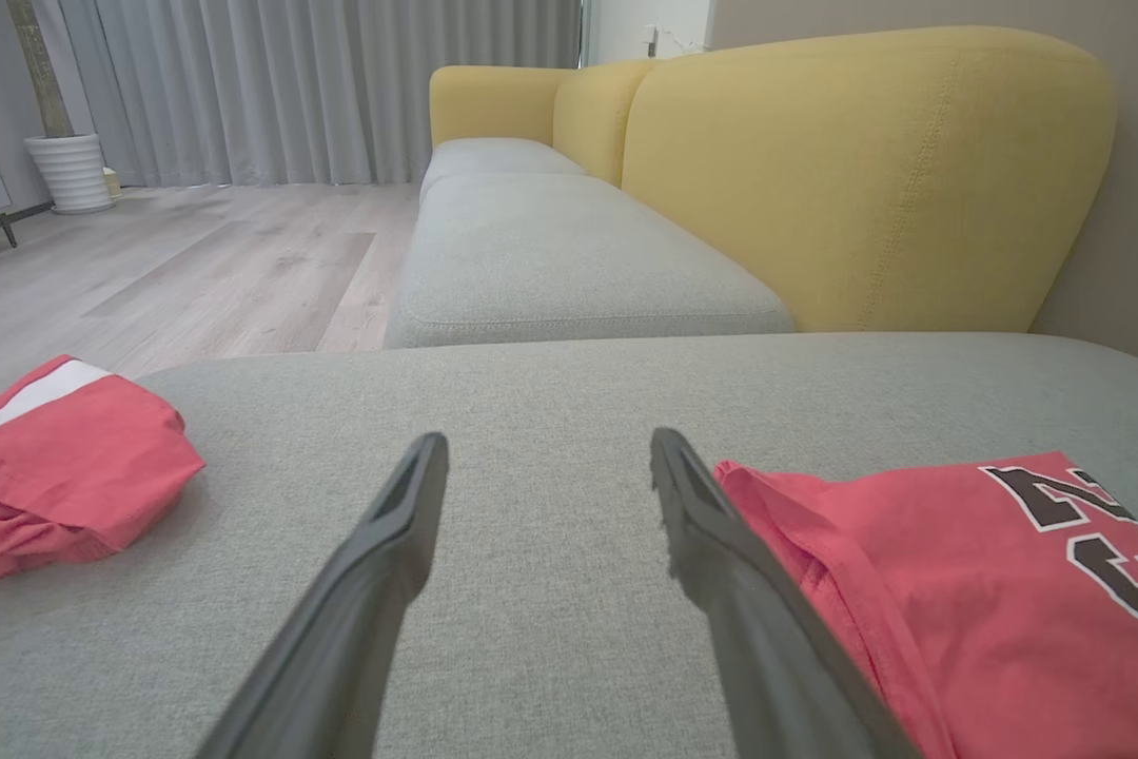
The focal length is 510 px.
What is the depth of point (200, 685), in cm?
20.4
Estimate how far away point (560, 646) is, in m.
0.221
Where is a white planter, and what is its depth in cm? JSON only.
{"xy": [72, 169], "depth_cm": 252.5}
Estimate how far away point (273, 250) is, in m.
2.067
